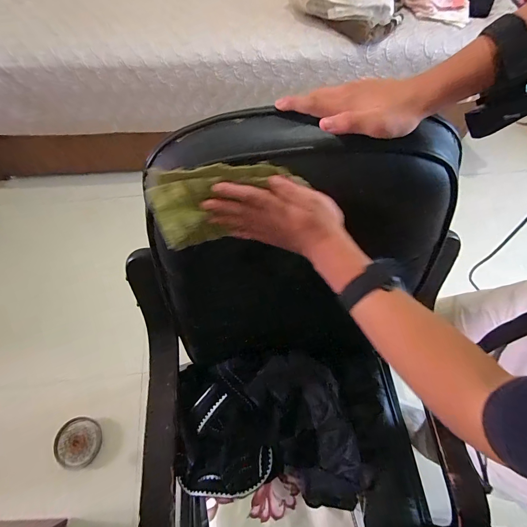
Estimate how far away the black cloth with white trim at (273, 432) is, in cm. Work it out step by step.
Endpoints: (177, 472), (369, 472)
Real span ≈ 38.1 cm
Apparent span = 369 − 177 = 192 px
Focal length ≈ 320 px
Depth = focal length × real span ÷ apparent span = 320 × 38.1 ÷ 192 = 63.5 cm
